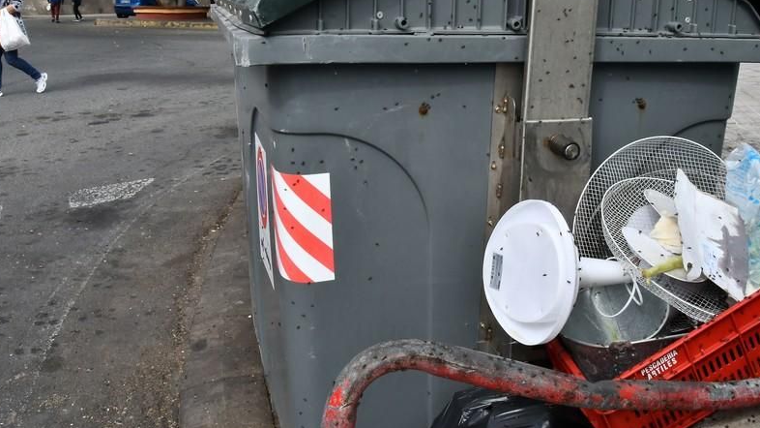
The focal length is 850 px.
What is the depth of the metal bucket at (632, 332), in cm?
254.9
